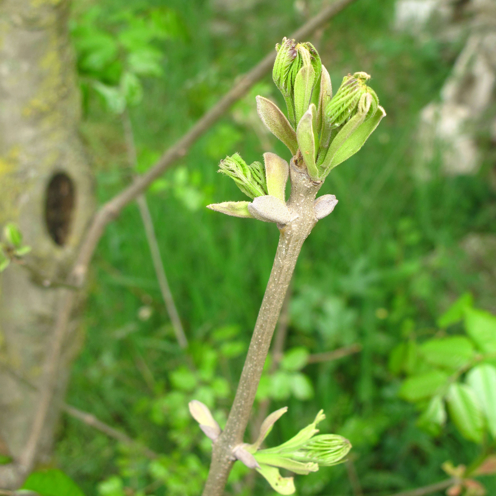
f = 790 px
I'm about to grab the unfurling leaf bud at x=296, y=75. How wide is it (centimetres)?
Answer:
1.6 centimetres
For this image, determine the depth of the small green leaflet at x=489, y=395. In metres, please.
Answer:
0.461 metres
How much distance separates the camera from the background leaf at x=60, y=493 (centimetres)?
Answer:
38.2 centimetres
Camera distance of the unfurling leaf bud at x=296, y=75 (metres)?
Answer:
0.261 metres
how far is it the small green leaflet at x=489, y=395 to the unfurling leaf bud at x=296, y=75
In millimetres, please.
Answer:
282 millimetres
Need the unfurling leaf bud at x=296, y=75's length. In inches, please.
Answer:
1.1 inches
